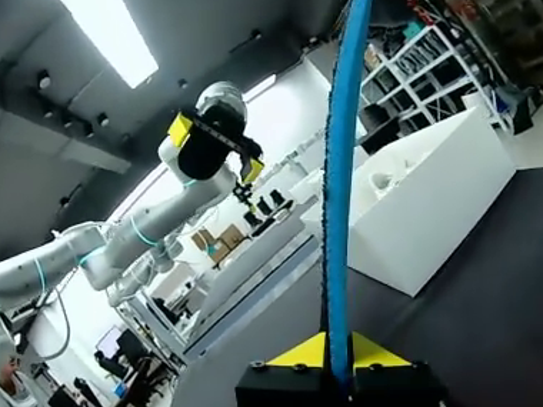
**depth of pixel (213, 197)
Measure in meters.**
Approx. 0.624m

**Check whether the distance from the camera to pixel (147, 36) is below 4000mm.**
Yes

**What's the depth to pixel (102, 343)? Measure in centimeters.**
Approx. 432.9cm

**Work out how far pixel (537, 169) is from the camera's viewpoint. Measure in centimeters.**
Approx. 34.5cm

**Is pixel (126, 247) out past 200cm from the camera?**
No

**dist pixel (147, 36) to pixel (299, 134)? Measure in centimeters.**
Approx. 285.6cm

